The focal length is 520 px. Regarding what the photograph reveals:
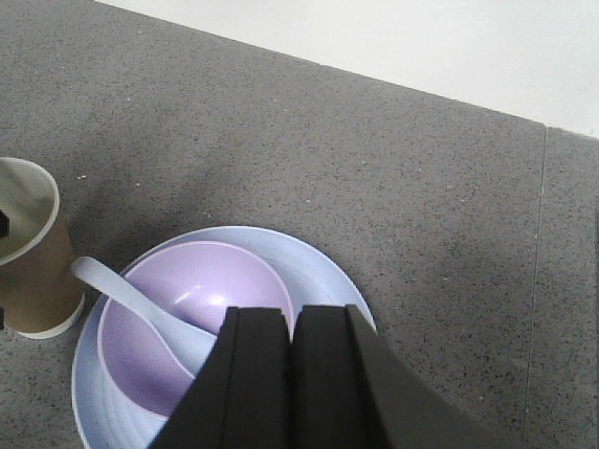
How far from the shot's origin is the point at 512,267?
1.580ft

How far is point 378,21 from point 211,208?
28.2 cm

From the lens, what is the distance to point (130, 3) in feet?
2.220

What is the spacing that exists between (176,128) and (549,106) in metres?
0.411

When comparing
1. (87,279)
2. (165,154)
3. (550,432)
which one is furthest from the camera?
(165,154)

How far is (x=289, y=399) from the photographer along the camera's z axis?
86mm

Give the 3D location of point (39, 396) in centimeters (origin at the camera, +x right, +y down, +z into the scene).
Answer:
(-18.9, 12.5, 38.5)

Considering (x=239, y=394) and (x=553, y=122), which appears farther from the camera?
(x=553, y=122)

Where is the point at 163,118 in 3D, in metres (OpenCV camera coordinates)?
(-0.147, -0.115, 0.565)

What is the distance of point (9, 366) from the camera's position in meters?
0.396

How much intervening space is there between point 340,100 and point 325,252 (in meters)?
0.214

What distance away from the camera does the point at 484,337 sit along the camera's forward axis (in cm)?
43.8

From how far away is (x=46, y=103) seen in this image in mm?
566

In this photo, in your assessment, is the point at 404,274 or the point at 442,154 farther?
the point at 442,154

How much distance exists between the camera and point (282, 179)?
52.5 cm

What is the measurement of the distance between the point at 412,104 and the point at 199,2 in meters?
0.289

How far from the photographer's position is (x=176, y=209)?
19.41 inches

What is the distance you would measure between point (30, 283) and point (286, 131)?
311mm

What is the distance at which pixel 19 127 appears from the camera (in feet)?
1.778

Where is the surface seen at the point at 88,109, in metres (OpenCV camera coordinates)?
(-0.230, -0.126, 0.566)

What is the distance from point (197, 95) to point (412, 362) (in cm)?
37.1

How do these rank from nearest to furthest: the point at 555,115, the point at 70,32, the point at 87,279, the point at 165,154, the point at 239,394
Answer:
the point at 239,394 → the point at 87,279 → the point at 165,154 → the point at 555,115 → the point at 70,32
